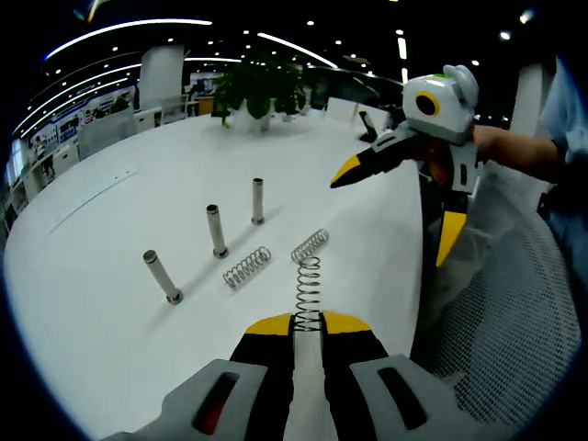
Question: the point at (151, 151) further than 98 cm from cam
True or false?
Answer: False

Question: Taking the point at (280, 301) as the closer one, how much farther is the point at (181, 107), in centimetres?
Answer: 198.2

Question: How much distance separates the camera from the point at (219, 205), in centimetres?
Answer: 26.6

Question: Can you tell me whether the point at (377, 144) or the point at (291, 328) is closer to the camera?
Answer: point at (291, 328)

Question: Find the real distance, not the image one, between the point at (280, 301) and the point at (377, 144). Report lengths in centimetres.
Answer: 21.0

